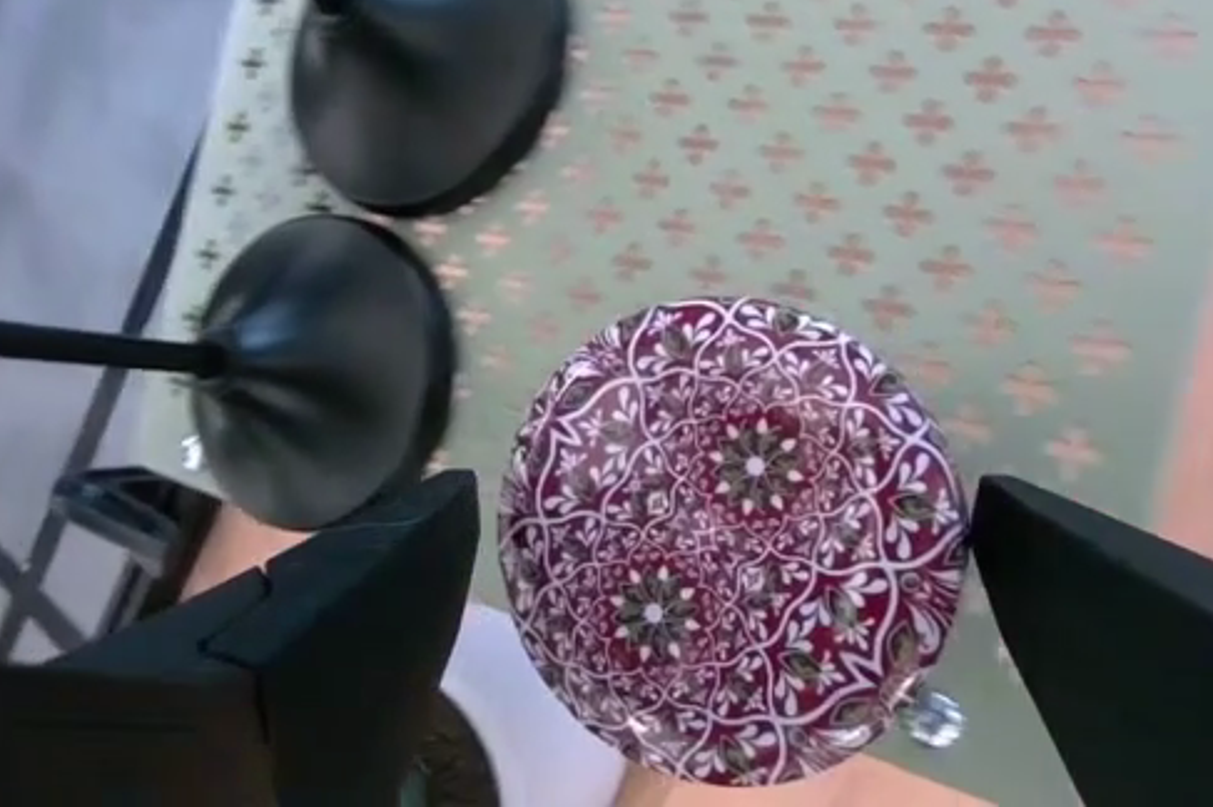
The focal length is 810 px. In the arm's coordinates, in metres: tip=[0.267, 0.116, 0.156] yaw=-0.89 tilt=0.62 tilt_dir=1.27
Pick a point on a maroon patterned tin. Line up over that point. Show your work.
Maroon patterned tin: at (728, 534)
Where the gripper would land: (721, 507)
Offset right in the picture ≈ 0.001 m
Offset up in the picture ≈ -0.003 m
Picture right, in the arm's axes = (cos(yaw), sin(yaw)) = (cos(-0.89), sin(-0.89)) = (0.629, -0.777)
Picture up, in the arm's axes = (-sin(yaw), cos(yaw)) = (0.777, 0.629)
Move = offset right · picture right + offset up · picture up = 0.001 · (0.629, -0.777) + (-0.003) · (0.777, 0.629) = (-0.002, -0.003) m
Target = tip + move = (0.267, 0.116) + (-0.002, -0.003) = (0.265, 0.113) m
Distance to move = √((-0.002)² + (-0.003)²) = 0.004 m
Lined up before moving (within 0.02 m)? 0.004 < 0.02, so yes
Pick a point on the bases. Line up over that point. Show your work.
Bases: at (317, 372)
Where the gripper would land: (721, 507)
Offset right in the picture ≈ -0.082 m
Offset up in the picture ≈ 0.024 m
Picture right, in the arm's axes = (cos(yaw), sin(yaw)) = (cos(-0.89), sin(-0.89)) = (0.629, -0.777)
Picture up, in the arm's axes = (-sin(yaw), cos(yaw)) = (0.777, 0.629)
Move = offset right · picture right + offset up · picture up = -0.082 · (0.629, -0.777) + 0.024 · (0.777, 0.629) = (-0.033, 0.079) m
Target = tip + move = (0.267, 0.116) + (-0.033, 0.079) = (0.234, 0.195) m
Distance to move = √((-0.033)² + 0.079²) = 0.086 m
Lined up before moving (within 0.02 m)? 0.086 ≥ 0.02, so no
